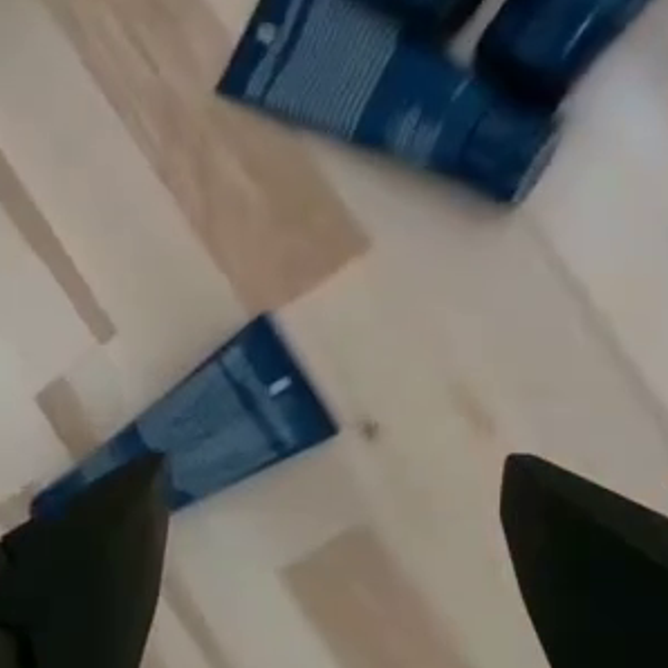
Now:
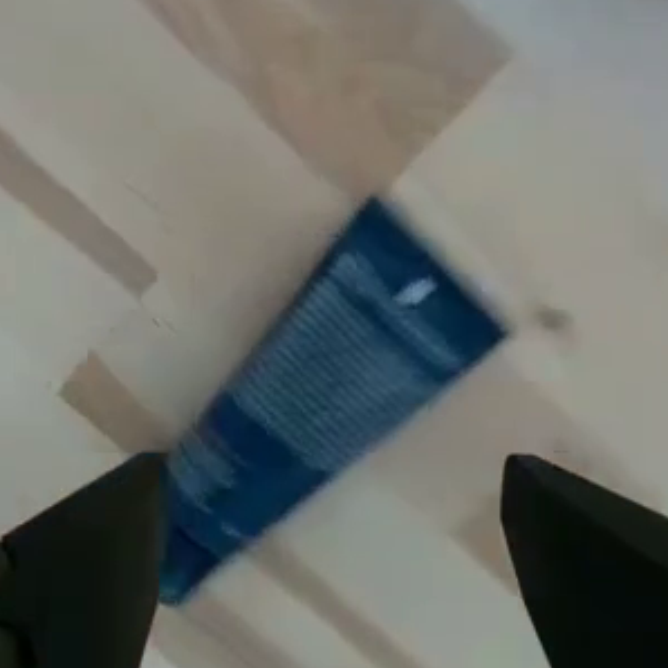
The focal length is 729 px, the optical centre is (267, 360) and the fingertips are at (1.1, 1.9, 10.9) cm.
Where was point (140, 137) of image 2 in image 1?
[125, 240]
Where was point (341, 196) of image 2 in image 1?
[243, 310]
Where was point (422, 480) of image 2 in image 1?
[264, 525]
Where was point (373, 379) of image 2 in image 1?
[235, 439]
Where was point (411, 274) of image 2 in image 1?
[277, 372]
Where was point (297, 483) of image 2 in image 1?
[171, 498]
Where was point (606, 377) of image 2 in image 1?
[399, 480]
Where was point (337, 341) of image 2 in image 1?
[215, 406]
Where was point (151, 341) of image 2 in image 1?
[104, 378]
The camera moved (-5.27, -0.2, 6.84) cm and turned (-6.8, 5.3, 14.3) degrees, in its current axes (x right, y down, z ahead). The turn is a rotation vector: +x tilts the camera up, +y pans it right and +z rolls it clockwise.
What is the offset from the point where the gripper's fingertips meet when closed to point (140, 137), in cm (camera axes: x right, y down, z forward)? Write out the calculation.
In image 1: (125, 240)
Lens distortion: small
Corrected for the turn = (125, 240) rotated by (6.8, -5.3, -14.3) degrees = (12, 196)
Parallax in x = 12 − 140 = -128 px
Pixels from centre = 12 − 267 = -255 px
Depth = (focal length × move right − pixels from centre × move ahead) / parallax = (729 × (-5.27) − (-255) × 6.84) / (-128) = (-3841.83 − (-1744.2)) / (-128) = -2097.63 / (-128) = 16.4 cm
Right of the camera = (x − centre x) × depth / focal length = (140 − 267) × 16.4 / 729 = -2.9 cm
Down from the camera = (y − centre y) × depth / focal length = (137 − 360) × 16.4 / 729 = -5.0 cm
From the fingertips = (right, down, depth) − fingertips = (-2.9, -5.0, 16.4) − (1.1, 1.9, 10.9) = (-4.0, -6.9, 5.5) cm
Would closing now pinch that exact spot? no
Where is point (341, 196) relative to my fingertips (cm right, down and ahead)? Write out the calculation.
In image 1: (243, 310)
Lens distortion: small
Corrected for the turn = (243, 310) rotated by (6.8, -5.3, -14.3) degrees = (152, 238)
Parallax in x = 152 − 341 = -189 px
Pixels from centre = 152 − 267 = -115 px
Depth = (focal length × move right − pixels from centre × move ahead) / parallax = (729 × (-5.27) − (-115) × 6.84) / (-189) = (-3841.83 − (-786.6)) / (-189) = -3055.23 / (-189) = 16.2 cm
Right of the camera = (x − centre x) × depth / focal length = (341 − 267) × 16.2 / 729 = 1.6 cm
Down from the camera = (y − centre y) × depth / focal length = (196 − 360) × 16.2 / 729 = -3.6 cm
From the fingertips = (right, down, depth) − fingertips = (1.6, -3.6, 16.2) − (1.1, 1.9, 10.9) = (0.5, -5.5, 5.3) cm
Would closing now pinch that exact spot? no
